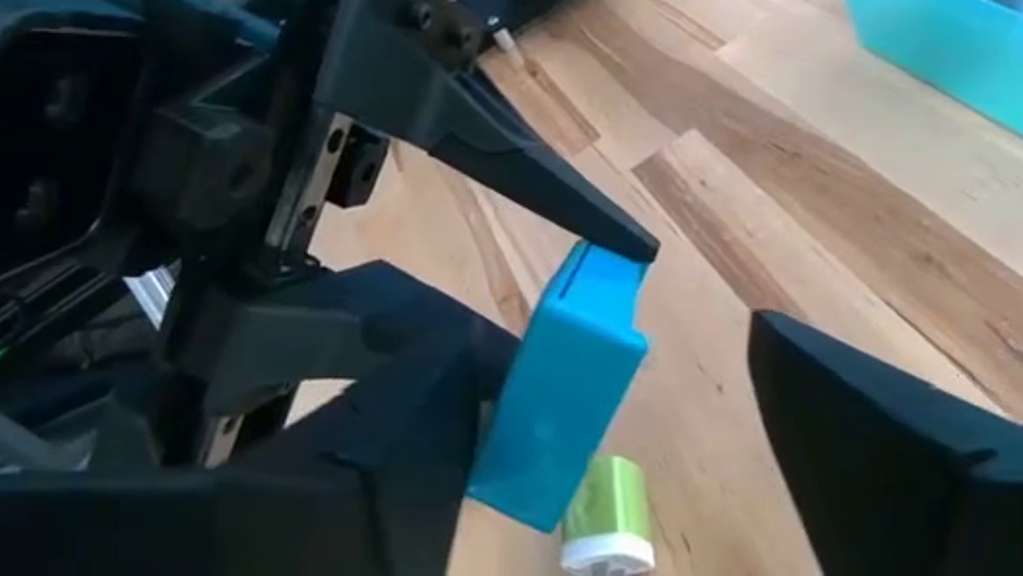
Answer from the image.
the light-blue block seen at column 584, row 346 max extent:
5 centimeters.
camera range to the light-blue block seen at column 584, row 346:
10 centimeters.
